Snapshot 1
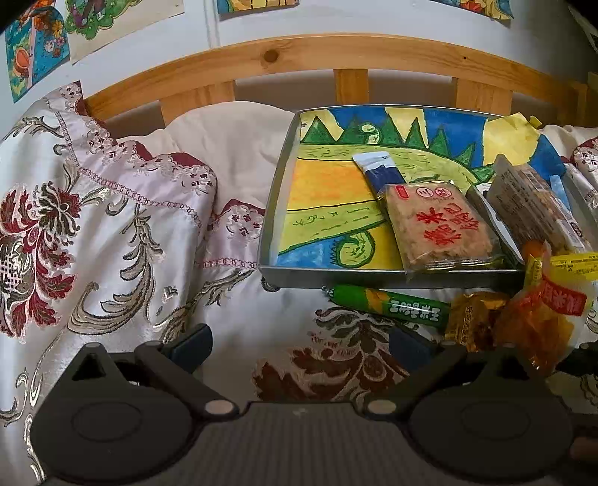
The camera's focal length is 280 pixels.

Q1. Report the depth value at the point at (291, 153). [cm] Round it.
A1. Approximately 32 centimetres.

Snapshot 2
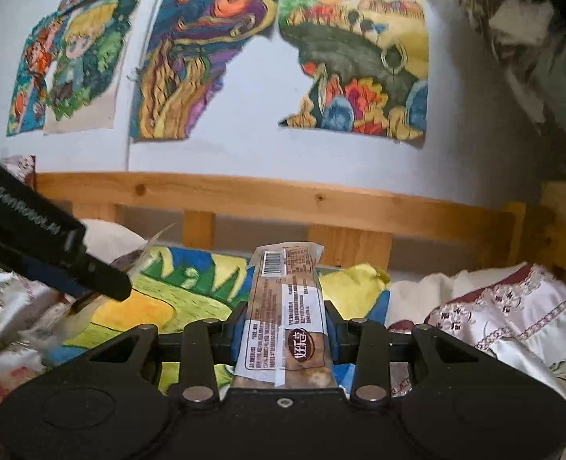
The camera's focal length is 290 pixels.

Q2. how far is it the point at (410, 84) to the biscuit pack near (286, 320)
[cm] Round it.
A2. Approximately 46 centimetres.

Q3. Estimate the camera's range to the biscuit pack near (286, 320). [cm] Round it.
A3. Approximately 10 centimetres.

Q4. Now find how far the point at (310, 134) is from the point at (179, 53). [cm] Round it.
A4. Approximately 30 centimetres.

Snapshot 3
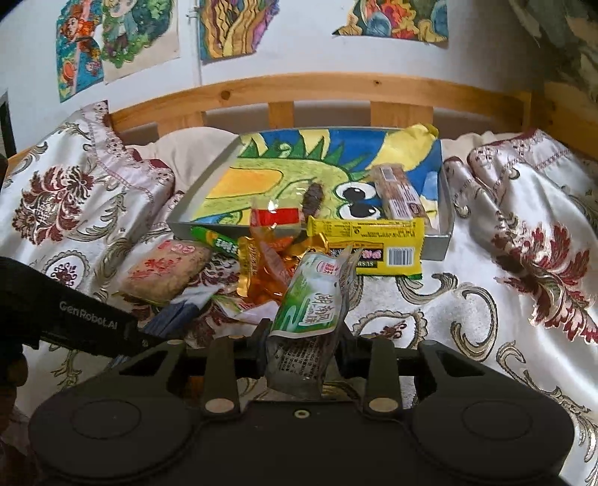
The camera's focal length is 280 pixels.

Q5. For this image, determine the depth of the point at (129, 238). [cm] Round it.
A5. Approximately 35 centimetres.

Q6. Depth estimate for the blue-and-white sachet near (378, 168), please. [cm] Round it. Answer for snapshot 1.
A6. Approximately 28 centimetres.

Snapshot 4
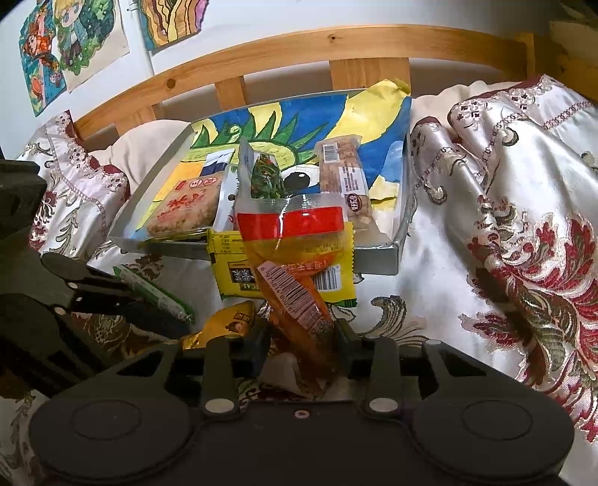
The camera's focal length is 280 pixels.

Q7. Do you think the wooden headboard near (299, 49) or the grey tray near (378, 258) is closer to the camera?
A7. The grey tray.

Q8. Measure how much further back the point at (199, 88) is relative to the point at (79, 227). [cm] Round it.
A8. Approximately 7 centimetres.

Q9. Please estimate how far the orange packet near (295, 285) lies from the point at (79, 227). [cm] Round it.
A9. Approximately 39 centimetres.

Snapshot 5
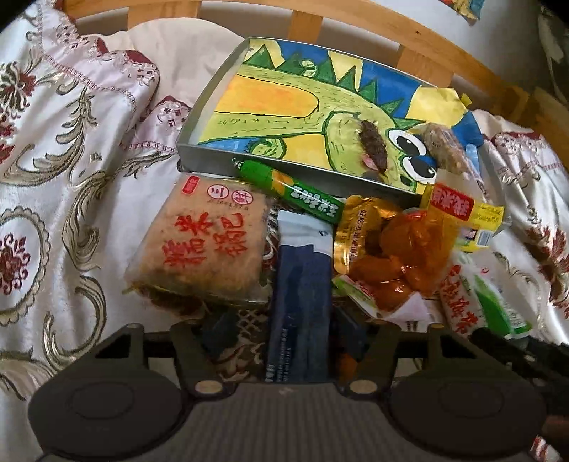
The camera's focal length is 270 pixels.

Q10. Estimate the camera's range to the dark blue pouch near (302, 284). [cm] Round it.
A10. Approximately 16 centimetres.

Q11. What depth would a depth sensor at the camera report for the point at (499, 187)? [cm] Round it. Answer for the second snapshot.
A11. Approximately 41 centimetres.

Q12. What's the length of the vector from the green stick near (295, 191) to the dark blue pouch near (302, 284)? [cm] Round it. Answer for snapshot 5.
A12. Approximately 7 centimetres.

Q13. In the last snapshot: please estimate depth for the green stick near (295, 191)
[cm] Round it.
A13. Approximately 19 centimetres.

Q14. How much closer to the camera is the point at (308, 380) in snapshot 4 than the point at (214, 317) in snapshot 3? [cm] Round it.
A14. 12 centimetres.

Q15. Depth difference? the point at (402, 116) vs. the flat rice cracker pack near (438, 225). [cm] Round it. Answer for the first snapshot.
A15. Approximately 13 centimetres.

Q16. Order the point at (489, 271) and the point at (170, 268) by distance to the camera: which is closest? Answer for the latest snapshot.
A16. The point at (170, 268).

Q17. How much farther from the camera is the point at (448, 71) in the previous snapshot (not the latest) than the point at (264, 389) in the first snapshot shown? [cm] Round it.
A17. 14 centimetres.

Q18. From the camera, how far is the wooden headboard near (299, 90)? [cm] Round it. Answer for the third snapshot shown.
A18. Approximately 44 centimetres.

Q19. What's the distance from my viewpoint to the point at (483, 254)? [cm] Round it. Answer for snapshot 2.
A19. Approximately 38 centimetres.

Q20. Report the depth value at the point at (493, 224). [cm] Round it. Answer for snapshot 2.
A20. Approximately 37 centimetres.

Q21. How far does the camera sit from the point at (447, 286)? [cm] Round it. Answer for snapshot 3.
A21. Approximately 23 centimetres.

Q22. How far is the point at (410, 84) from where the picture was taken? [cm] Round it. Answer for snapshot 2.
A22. Approximately 41 centimetres.

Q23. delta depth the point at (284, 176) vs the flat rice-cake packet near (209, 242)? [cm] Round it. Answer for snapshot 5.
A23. Approximately 4 centimetres.

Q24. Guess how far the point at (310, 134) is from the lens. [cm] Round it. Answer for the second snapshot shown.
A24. Approximately 46 centimetres.

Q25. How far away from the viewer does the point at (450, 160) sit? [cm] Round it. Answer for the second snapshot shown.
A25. Approximately 42 centimetres.

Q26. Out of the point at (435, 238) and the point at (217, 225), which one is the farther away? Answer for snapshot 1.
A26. The point at (217, 225).

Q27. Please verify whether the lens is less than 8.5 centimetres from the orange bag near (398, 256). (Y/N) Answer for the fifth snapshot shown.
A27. N.

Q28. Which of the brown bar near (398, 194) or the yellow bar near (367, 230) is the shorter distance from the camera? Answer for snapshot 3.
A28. The yellow bar.

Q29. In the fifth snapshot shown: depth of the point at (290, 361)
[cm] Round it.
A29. Approximately 13 centimetres.

